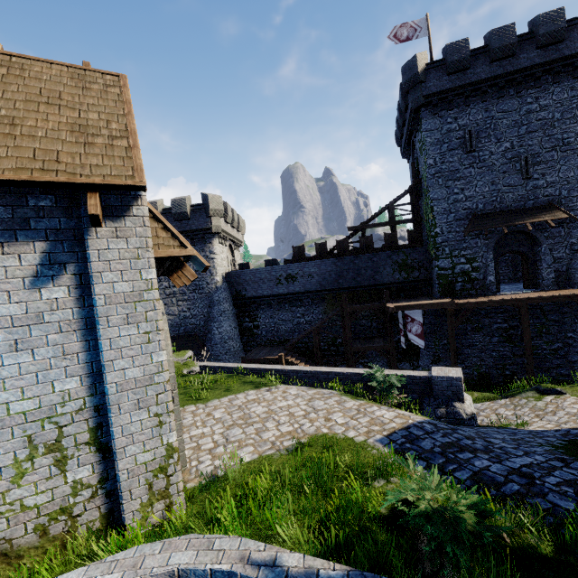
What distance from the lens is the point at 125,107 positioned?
585cm

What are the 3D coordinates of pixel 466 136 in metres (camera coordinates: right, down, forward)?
(12.25, -10.51, 19.95)

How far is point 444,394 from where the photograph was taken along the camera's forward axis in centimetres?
1041

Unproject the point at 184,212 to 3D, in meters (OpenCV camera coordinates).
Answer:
(-8.86, -6.48, 24.55)

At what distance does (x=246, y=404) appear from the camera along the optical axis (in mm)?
9969

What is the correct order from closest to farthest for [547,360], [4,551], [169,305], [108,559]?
[108,559] < [4,551] < [547,360] < [169,305]

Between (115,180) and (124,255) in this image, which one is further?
(124,255)

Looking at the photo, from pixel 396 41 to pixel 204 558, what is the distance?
99.3 feet

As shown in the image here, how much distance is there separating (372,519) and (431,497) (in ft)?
4.48

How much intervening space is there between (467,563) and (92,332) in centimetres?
635

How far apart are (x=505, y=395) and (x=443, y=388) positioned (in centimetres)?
600

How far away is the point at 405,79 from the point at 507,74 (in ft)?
20.4

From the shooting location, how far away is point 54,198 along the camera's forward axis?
15.5ft

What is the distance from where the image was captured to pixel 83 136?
198 inches

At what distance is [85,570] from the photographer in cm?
374

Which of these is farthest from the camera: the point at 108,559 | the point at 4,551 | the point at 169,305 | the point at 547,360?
the point at 169,305

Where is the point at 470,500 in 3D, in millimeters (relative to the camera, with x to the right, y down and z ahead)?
(2526, 2940, 4012)

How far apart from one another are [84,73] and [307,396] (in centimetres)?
1047

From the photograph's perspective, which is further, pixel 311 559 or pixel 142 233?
pixel 142 233

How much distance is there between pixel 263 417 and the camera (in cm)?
880

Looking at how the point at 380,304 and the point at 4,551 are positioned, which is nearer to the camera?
the point at 4,551

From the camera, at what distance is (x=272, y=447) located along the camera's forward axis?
23.5 ft

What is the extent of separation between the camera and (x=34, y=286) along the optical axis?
458cm
